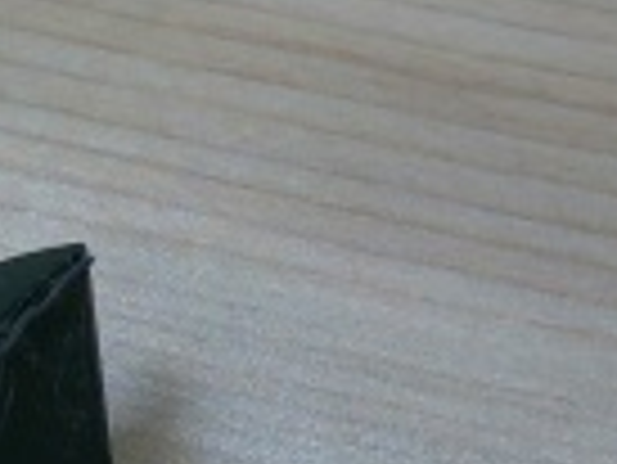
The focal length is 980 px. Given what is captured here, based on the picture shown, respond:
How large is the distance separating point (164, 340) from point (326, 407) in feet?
0.063

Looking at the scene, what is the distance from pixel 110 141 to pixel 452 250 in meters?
0.043

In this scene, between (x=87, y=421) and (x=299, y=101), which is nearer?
(x=87, y=421)

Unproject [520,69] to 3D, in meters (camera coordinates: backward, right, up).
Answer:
(-0.119, 0.026, 0.020)

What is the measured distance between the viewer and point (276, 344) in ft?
0.348

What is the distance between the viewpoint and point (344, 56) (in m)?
0.123

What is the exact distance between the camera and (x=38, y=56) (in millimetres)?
128

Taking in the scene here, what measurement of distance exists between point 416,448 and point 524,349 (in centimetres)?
1.6

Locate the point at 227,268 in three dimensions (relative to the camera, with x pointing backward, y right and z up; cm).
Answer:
(-11.1, -0.9, -0.4)

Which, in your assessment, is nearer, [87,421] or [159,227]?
[87,421]

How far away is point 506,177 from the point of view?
11.2 cm

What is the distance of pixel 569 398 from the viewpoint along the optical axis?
99mm

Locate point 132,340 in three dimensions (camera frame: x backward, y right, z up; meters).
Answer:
(-0.108, -0.018, -0.012)

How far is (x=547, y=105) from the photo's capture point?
116 millimetres

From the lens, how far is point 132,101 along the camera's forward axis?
0.123m

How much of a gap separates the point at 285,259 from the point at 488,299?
0.023 m

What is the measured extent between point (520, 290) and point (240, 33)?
0.049 m

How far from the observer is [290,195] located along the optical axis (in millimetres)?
114

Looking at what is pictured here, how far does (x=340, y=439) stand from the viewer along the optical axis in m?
0.100
